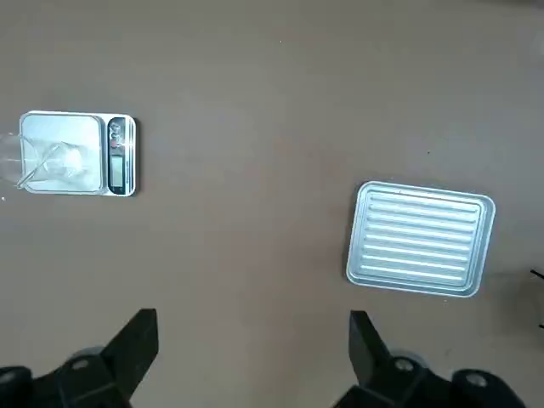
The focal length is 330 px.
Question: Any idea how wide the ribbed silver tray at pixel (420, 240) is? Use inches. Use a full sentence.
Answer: For the ribbed silver tray at pixel (420, 240), the width is 10.1 in.

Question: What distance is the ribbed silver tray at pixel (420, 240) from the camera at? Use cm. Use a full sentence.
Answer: Relative to the camera, the ribbed silver tray at pixel (420, 240) sits at a depth of 62.5 cm.

